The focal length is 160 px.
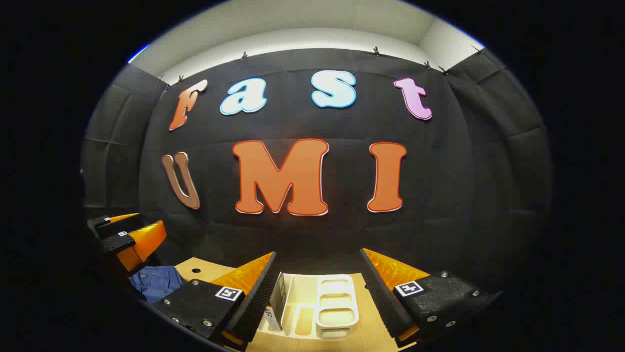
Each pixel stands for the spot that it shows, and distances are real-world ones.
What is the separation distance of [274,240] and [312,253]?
0.547ft

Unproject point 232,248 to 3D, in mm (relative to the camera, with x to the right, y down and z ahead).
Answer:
(-362, 369, 601)

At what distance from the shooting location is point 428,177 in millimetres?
551

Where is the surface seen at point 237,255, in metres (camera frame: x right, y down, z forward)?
(-0.349, 0.410, 0.606)

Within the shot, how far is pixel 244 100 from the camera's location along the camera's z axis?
1.887 feet

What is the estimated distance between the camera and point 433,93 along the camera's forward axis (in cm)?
57.1

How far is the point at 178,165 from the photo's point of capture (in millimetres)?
512

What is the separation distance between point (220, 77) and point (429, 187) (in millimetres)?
1171

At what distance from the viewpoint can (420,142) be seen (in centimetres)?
55.1

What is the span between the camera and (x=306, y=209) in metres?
0.559

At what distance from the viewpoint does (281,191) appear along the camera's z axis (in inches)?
21.73

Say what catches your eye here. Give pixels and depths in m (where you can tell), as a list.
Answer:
- schoolbag (157, 281)
- table (202, 270): 0.527 m
- bookshelf (334, 306)
- book (278, 303)

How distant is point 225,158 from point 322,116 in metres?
0.404

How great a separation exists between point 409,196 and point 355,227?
256 mm

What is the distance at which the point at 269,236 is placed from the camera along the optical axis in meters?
0.587
